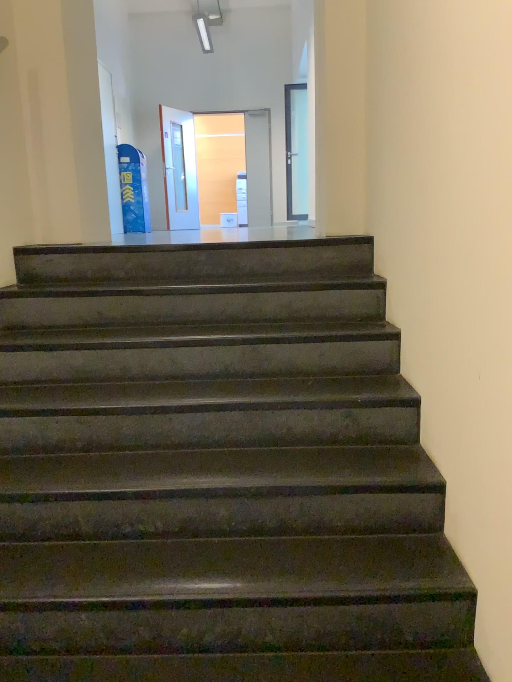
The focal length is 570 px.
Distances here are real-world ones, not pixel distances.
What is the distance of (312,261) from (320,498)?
1233 millimetres

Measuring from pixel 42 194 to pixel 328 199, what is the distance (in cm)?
141

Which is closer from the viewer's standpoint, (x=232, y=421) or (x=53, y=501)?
(x=53, y=501)

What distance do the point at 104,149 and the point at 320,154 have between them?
1269 mm

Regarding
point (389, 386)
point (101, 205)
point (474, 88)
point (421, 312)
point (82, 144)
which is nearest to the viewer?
point (474, 88)

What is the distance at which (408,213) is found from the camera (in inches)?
76.8

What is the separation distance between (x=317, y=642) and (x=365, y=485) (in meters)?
0.44

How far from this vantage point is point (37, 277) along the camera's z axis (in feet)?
8.59

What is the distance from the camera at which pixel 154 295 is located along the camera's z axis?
2.44 metres

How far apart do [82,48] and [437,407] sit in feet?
8.45

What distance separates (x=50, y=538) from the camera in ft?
5.57

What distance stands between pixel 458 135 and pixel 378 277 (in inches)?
44.0

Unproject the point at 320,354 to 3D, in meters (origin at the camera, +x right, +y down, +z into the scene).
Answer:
(0.25, 0.08, 2.16)

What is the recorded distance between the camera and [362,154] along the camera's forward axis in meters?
2.81

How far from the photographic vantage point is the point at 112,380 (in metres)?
2.12

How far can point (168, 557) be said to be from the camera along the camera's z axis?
160 centimetres

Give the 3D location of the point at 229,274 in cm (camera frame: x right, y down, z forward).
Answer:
(-11, -27, 256)

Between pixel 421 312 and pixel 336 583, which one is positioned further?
pixel 421 312

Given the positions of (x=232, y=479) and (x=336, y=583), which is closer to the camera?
(x=336, y=583)

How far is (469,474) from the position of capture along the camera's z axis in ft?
4.72

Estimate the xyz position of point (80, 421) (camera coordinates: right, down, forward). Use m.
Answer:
(-0.59, 0.30, 1.94)

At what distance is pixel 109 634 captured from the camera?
147 centimetres

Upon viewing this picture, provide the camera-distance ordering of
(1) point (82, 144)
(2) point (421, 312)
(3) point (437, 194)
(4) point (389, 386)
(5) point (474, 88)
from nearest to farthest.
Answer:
(5) point (474, 88) < (3) point (437, 194) < (2) point (421, 312) < (4) point (389, 386) < (1) point (82, 144)
